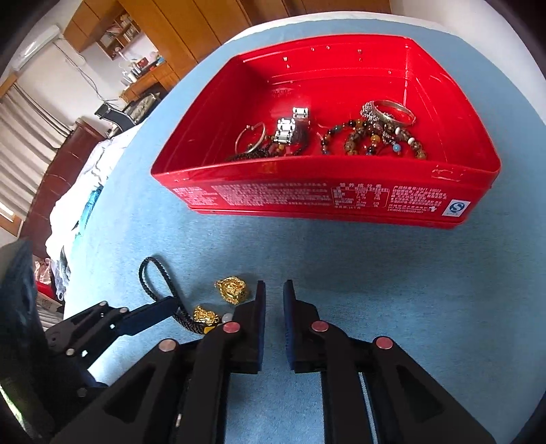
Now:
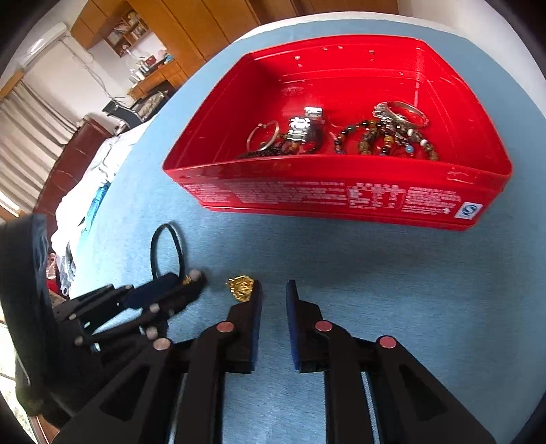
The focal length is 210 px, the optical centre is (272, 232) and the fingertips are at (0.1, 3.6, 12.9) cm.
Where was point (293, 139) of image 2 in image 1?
[279, 141]
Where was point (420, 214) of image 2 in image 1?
[406, 213]
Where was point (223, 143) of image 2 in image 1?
[212, 146]
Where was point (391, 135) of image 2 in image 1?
[378, 134]
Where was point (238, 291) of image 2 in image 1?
[227, 292]
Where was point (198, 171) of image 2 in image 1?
[186, 175]
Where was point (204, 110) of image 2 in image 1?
[193, 113]
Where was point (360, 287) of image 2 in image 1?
[350, 288]
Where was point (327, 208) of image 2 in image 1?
[312, 208]
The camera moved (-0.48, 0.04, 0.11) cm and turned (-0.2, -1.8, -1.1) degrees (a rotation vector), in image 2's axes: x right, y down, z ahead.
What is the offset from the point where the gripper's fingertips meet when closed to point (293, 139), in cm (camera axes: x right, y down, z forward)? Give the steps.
Match in image 1: (279, 141)
Lens distortion: small
With the camera's turn undone = (279, 141) rotated by (0.2, 1.8, 1.1) degrees = (287, 140)
Disparity in x = 287 - 293 = -6 px, too small to triangulate
Depth ≈ 17.1 cm
Right of the camera ≈ 1.8 cm
Down from the camera ≈ -8.1 cm
From the fingertips = (right, down, depth) - fingertips = (1.8, -8.1, 17.1) - (0.1, 3.6, 12.9) = (1.7, -11.7, 4.2) cm
Between the fingers? no
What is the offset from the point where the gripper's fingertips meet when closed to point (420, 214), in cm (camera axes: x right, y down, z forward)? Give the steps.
Match in image 1: (406, 213)
Lens distortion: too large to triangulate
Depth ≈ 10.9 cm
Right of the camera ≈ 9.4 cm
Down from the camera ≈ -1.1 cm
From the fingertips = (right, down, depth) - fingertips = (9.4, -1.1, 10.9) - (0.1, 3.6, 12.9) = (9.3, -4.7, -2.0) cm
Between the fingers? no
